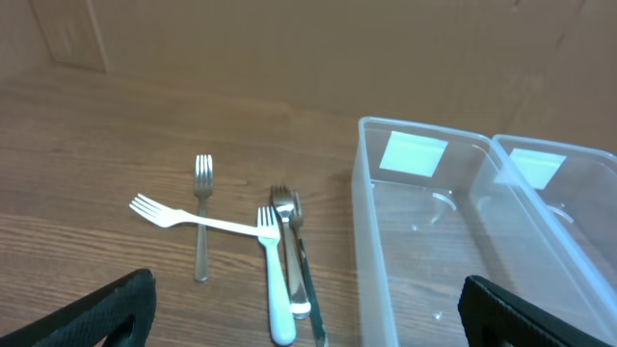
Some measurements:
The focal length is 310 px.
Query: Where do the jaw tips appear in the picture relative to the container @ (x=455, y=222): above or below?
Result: The jaw tips appear below the container @ (x=455, y=222) in the picture.
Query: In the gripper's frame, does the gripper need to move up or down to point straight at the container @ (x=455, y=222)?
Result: In gripper coordinates, the vertical direction toward the container @ (x=455, y=222) is down.
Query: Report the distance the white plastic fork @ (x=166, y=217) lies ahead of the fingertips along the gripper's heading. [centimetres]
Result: 23.2 cm forward.
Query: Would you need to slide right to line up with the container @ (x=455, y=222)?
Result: yes
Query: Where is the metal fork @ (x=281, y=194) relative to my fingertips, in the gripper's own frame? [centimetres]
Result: Using the gripper's own axes, the move from the fingertips to the metal fork @ (x=281, y=194) is 3.6 cm to the left, 13.4 cm down and 29.1 cm forward.
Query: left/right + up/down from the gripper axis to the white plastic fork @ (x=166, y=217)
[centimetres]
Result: The gripper should go 16.6 cm to the left and 13.1 cm down.
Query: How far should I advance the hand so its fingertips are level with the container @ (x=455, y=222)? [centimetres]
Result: About 29.0 cm, forward only.
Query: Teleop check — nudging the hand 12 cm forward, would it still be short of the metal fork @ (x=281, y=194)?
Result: yes
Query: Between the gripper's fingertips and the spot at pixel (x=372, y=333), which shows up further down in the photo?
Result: The spot at pixel (x=372, y=333) is further down in the photo.
